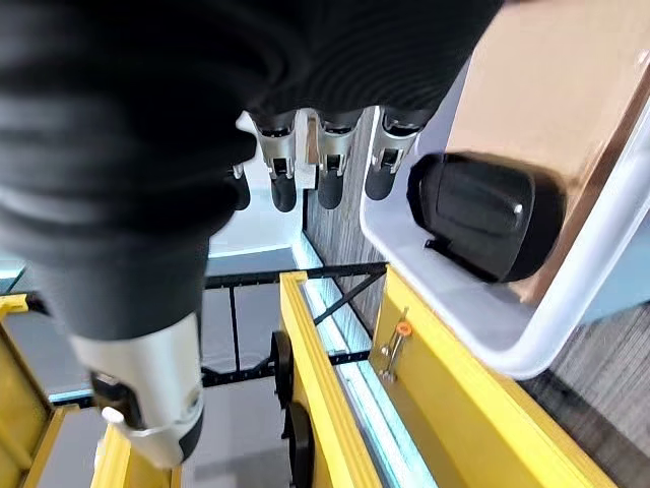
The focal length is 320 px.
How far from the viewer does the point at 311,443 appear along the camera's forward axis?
0.582m

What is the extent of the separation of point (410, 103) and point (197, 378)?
0.084m

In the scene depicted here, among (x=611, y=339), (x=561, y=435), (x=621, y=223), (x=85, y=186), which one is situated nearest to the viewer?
(x=85, y=186)

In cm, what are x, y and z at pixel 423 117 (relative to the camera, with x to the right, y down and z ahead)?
(3.6, -4.6, 10.3)

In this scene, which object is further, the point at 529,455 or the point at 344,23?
the point at 529,455

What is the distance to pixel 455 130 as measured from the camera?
41.3 cm

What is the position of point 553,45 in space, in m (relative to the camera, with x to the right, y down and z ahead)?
(0.219, -0.195, 0.284)

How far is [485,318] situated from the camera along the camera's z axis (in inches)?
13.65

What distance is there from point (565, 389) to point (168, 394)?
79.7 cm

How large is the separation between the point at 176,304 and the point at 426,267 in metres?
0.414

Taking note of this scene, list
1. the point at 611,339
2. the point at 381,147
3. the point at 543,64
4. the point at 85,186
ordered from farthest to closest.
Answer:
the point at 611,339 > the point at 543,64 > the point at 381,147 > the point at 85,186

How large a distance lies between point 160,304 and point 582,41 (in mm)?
376

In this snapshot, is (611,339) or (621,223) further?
(611,339)

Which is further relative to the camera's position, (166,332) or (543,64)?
(543,64)

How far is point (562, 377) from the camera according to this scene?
2.054ft

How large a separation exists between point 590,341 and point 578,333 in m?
0.023

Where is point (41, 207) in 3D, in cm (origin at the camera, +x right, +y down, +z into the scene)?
(-3.8, -0.8, 4.5)

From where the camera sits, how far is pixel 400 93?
7.5 centimetres

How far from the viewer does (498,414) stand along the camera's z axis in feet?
1.820

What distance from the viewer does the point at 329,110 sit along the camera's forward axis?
7.8 centimetres

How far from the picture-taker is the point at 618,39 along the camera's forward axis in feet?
0.767

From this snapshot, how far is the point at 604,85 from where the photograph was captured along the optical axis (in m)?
0.249

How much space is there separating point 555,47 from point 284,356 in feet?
2.139
